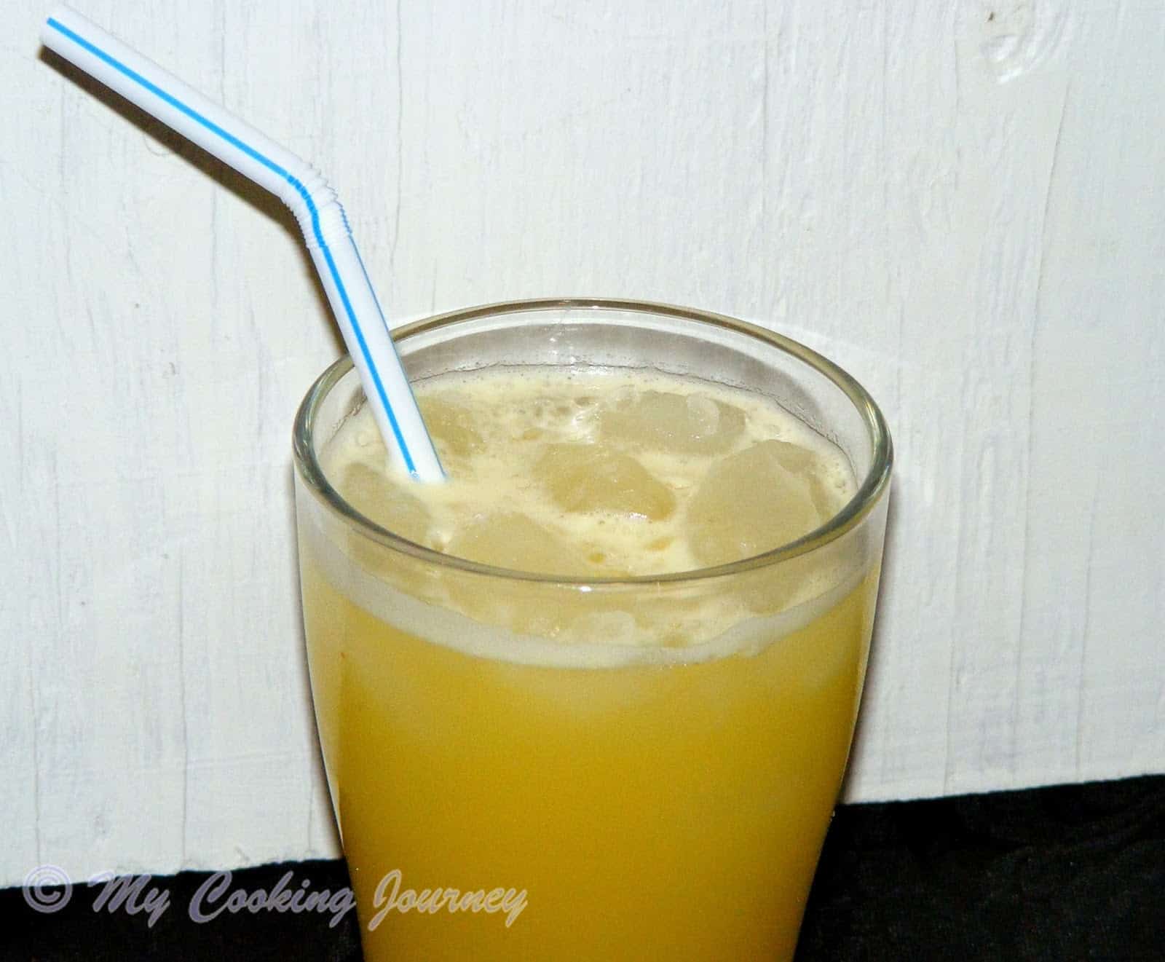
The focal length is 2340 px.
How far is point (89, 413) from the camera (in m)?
0.384
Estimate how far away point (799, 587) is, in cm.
31.6
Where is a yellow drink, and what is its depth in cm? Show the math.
Pixel: (582, 723)
Edge pixels: (316, 709), (852, 728)
Span in pixels = sqrt((852 - 316)^2 + (728 - 709)^2) = 536 px
Actual span: about 7.4 cm
Distance = focal length * actual span / span in pixels = 2340 * 7.4 / 536 = 32.3 cm
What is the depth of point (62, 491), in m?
0.389
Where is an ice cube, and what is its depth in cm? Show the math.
Pixel: (516, 545)
Edge pixels: (454, 534), (585, 561)
Span in pixels = sqrt((585 - 454)^2 + (561 - 534)^2) = 134 px
Actual span: about 1.8 cm
Distance = focal length * actual span / span in pixels = 2340 * 1.8 / 134 = 31.4 cm
